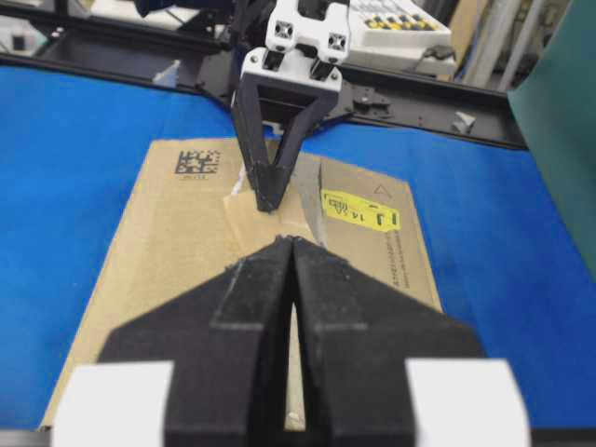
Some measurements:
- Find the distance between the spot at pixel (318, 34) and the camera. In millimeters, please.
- Roughly 337 mm.
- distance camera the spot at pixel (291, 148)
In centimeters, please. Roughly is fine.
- Roughly 37 cm.
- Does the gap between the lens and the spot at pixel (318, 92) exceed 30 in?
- No.
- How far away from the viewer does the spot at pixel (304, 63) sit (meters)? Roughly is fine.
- Roughly 0.36 m.
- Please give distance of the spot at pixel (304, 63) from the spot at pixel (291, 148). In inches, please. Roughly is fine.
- Roughly 2 in.
